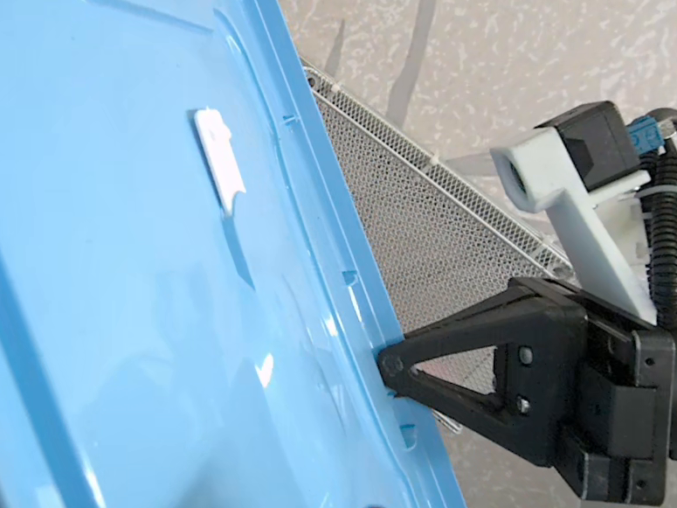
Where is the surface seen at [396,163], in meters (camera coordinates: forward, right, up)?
(0.658, 0.055, 0.092)

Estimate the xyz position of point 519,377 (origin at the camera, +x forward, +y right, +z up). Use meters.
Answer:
(0.291, 0.075, -0.050)

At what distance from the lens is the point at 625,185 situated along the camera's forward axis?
0.919 ft

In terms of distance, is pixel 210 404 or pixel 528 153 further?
pixel 528 153

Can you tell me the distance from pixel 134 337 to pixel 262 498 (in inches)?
2.18

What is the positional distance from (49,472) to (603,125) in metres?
0.265

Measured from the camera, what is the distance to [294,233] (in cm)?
24.6

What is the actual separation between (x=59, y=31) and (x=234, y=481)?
9.5 centimetres

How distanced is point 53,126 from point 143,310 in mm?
36

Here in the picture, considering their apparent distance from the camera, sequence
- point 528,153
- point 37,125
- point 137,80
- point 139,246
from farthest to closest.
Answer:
point 528,153 → point 137,80 → point 139,246 → point 37,125

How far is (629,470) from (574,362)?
0.042 m

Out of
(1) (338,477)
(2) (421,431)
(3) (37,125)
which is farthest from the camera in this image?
(2) (421,431)

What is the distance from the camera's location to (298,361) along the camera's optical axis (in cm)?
20.3

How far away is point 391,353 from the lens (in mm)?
297

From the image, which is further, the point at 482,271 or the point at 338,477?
the point at 482,271

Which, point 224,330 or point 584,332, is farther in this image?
point 584,332

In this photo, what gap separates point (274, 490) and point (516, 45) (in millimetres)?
602

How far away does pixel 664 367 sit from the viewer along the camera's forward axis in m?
0.258

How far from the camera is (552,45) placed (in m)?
0.649

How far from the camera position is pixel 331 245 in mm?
282

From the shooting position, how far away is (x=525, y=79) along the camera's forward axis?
26.04 inches

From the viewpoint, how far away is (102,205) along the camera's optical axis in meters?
0.103

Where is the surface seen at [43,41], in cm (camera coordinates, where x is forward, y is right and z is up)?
(9.9, -5.5, 3.7)
